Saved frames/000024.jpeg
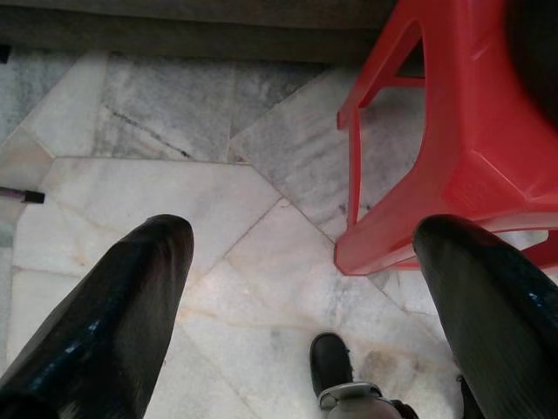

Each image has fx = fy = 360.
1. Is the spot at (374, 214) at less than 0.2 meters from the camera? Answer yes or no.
no
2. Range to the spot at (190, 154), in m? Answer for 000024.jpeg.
The spot at (190, 154) sits about 0.712 meters away.
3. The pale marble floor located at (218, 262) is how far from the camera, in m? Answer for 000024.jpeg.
I'd say 0.667 meters.
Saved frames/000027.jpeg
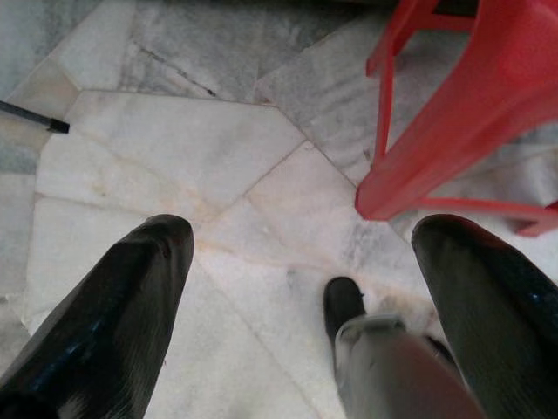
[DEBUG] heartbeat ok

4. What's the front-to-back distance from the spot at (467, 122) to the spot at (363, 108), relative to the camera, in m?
Looks like 0.363 meters.
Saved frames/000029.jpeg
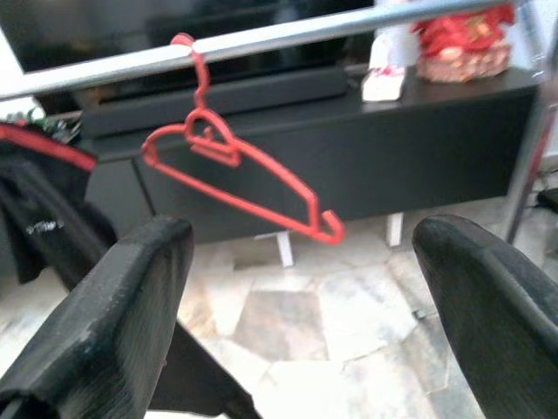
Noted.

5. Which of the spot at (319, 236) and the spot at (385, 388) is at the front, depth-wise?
The spot at (319, 236) is in front.
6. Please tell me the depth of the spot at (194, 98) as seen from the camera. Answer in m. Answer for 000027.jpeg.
0.708 meters, roughly.
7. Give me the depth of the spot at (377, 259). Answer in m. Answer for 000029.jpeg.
That's 1.241 meters.
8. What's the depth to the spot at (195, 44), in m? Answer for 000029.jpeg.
Around 0.340 meters.
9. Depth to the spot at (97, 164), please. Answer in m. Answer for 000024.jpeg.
Estimated at 0.719 meters.
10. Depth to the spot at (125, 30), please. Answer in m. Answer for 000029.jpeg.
The spot at (125, 30) sits about 0.983 meters away.
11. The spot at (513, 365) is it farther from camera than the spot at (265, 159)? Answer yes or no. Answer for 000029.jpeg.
no
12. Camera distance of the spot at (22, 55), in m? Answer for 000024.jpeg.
About 0.779 meters.
